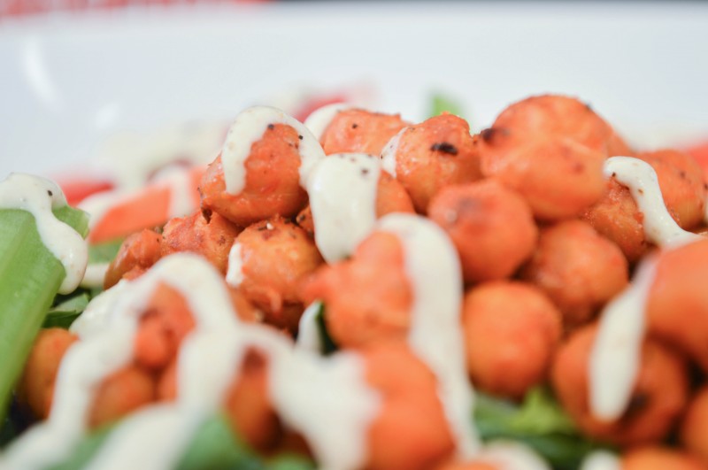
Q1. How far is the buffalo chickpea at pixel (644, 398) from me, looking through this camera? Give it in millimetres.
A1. Roughly 92 mm.

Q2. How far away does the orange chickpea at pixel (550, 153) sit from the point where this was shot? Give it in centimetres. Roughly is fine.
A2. That's 10 cm.

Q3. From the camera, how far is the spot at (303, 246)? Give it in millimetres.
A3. Close to 110 mm.

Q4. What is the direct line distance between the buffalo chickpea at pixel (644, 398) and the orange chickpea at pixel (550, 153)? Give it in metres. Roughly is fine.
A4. It's about 0.02 m.

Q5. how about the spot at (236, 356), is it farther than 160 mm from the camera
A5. no

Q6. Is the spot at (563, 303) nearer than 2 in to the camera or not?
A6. no

